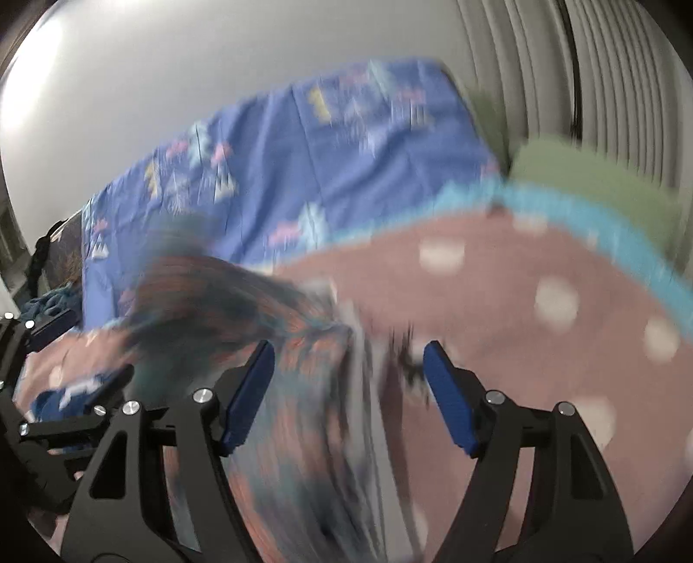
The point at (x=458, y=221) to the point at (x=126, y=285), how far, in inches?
Straight line: 38.7 in.
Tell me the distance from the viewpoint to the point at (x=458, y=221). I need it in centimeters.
The camera is 42.5 cm from the point at (x=458, y=221).
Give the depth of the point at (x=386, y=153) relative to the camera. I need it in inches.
The point at (x=386, y=153) sits about 26.0 in away.
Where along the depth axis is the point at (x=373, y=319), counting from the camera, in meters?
Estimated at 0.323 m.
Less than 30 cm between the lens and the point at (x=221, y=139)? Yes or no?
No
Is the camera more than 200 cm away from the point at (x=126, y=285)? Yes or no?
No
